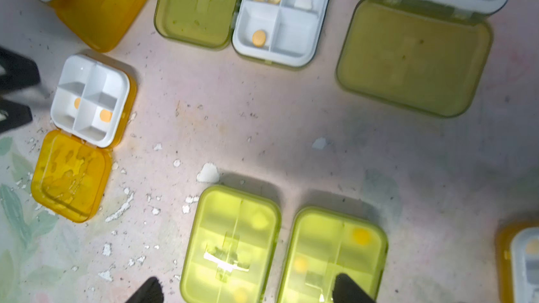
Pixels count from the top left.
how far forward along the gripper's pointing direction is the lid at x=236, y=227 relative to the finger tips
A. 137 millimetres
B. 71 millimetres
B.
Give me the side offset to the lid at x=236, y=227, measured from the fingertips.
left: 5 millimetres
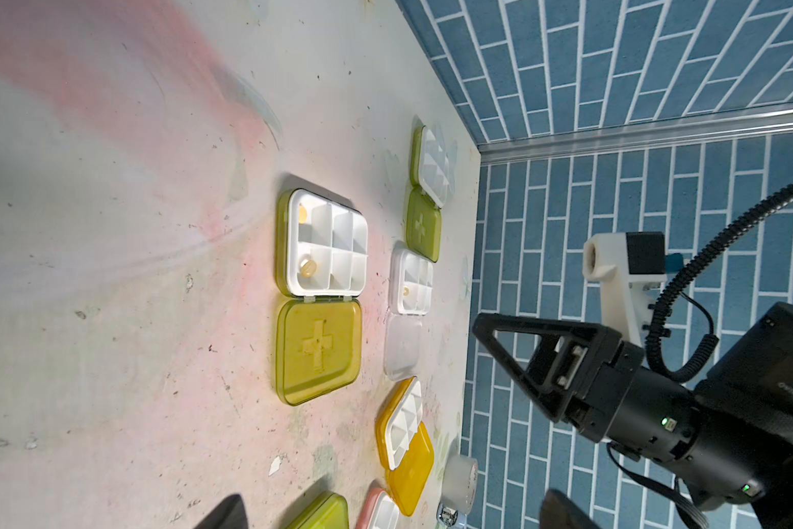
how far forward along the gripper's pointing direction is the white compartmented tray at x=328, y=227 relative to the finger tips
A. 122 millimetres
B. 190 millimetres
B.
Give me the side offset to the white compartmented tray at x=328, y=227, measured from the fingertips.
A. right: 49 millimetres
B. left: 49 millimetres
B.
